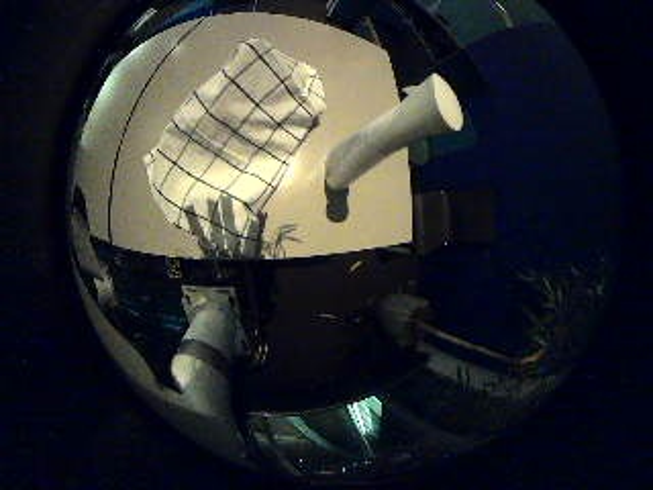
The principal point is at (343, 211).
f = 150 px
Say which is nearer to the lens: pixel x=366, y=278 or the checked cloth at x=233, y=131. The checked cloth at x=233, y=131.
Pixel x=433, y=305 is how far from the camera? 1459 mm.
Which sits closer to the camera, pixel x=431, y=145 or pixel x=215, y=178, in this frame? Pixel x=215, y=178.
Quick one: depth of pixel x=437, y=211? 1081 mm.
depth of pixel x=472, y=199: 980 mm.
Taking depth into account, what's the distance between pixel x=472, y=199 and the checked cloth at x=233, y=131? 1418 mm.
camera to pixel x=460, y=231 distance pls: 1097 mm.
